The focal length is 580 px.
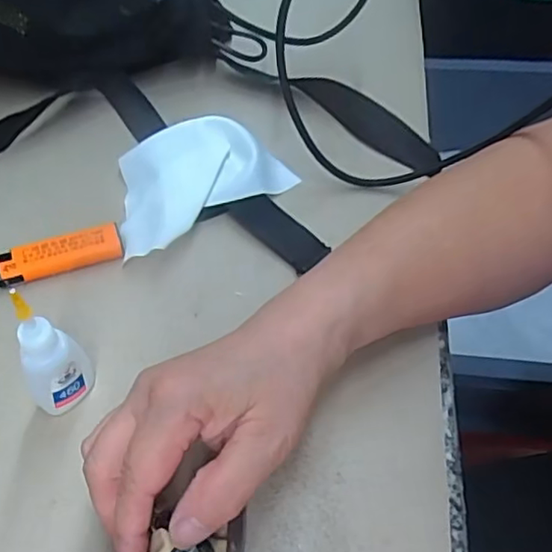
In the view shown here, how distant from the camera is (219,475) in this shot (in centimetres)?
21.2

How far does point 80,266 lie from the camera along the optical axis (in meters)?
0.355

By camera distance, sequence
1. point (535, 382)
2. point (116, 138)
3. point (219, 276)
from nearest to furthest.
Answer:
point (219, 276), point (116, 138), point (535, 382)

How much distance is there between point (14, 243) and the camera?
14.43 inches

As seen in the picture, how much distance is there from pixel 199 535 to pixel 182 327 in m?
0.148

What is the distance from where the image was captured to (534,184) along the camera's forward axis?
1.054 ft

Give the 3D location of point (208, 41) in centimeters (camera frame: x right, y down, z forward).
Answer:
(-5.5, -17.1, 46.7)

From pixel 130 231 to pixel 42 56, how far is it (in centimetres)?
16.6

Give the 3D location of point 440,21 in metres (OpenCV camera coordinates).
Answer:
(0.194, -0.306, 0.828)

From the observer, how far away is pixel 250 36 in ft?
1.552

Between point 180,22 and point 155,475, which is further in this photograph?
point 180,22

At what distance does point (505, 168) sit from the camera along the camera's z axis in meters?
0.339

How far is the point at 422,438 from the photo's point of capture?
30.0 cm

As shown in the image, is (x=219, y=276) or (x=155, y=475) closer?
(x=155, y=475)

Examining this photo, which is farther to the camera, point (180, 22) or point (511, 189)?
point (180, 22)

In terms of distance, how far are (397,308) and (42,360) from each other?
173mm

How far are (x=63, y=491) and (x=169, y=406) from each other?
10.0 cm

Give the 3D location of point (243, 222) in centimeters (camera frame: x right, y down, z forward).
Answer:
(-2.3, -3.1, 38.2)

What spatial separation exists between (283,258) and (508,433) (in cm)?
34.1

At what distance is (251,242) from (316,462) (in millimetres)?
148

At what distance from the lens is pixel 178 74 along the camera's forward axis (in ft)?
1.575

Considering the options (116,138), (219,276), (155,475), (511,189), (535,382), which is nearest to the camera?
(155,475)

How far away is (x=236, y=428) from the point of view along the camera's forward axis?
0.737 feet
